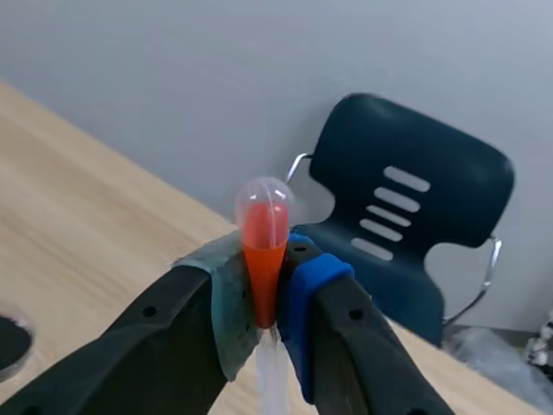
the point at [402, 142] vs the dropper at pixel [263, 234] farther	The point at [402, 142].
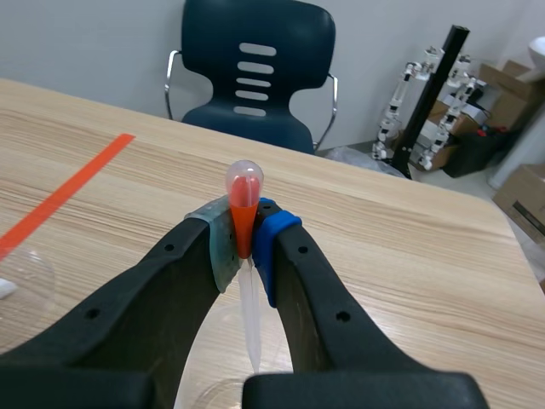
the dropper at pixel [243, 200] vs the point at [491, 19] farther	The point at [491, 19].
